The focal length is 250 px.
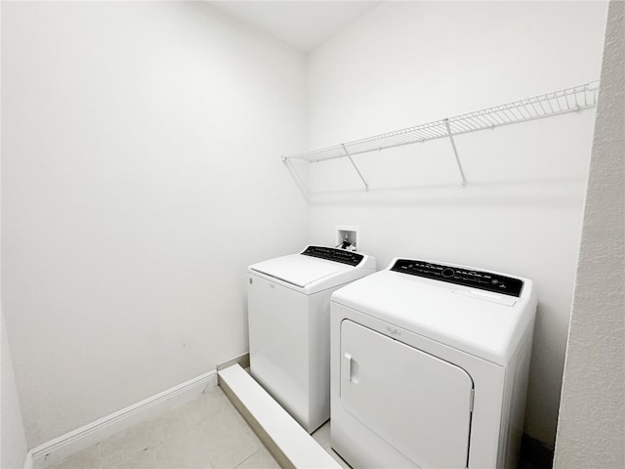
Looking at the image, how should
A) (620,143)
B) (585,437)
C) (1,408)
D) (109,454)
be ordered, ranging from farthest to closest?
1. (109,454)
2. (1,408)
3. (585,437)
4. (620,143)

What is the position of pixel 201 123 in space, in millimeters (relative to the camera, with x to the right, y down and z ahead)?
(-775, -775, 1748)

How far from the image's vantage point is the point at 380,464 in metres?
1.14

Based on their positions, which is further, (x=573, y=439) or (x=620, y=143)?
(x=573, y=439)

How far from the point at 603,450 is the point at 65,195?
2.13 m

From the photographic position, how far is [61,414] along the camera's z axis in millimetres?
1368

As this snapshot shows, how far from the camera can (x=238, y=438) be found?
152 centimetres

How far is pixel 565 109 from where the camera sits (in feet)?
3.71

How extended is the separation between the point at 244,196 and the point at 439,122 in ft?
4.67

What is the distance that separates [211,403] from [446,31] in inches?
112

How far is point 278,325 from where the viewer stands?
160 cm

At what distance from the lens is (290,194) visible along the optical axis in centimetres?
230

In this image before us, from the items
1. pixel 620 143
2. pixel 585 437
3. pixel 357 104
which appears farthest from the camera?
pixel 357 104

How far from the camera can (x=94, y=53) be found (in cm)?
135

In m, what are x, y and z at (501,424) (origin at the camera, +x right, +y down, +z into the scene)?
(0.63, 0.63, 0.83)

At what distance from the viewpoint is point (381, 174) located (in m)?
1.86

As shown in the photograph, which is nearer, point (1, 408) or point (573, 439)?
point (573, 439)

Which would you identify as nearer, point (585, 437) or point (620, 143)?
point (620, 143)

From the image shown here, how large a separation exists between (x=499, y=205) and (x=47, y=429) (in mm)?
2698

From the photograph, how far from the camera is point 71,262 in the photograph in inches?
53.4

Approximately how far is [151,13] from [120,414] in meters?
2.46

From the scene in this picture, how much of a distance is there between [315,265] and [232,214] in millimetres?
761

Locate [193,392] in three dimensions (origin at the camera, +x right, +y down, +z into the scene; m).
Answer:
(-0.86, 1.15, 1.82)
